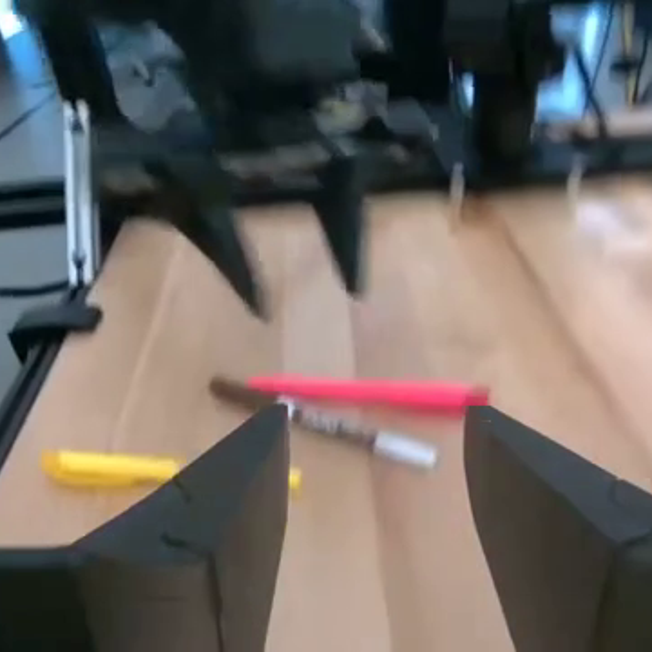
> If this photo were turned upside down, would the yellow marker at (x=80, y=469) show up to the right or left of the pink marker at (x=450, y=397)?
Right.
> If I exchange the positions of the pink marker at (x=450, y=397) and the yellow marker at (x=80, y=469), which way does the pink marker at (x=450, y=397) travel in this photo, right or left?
Left.
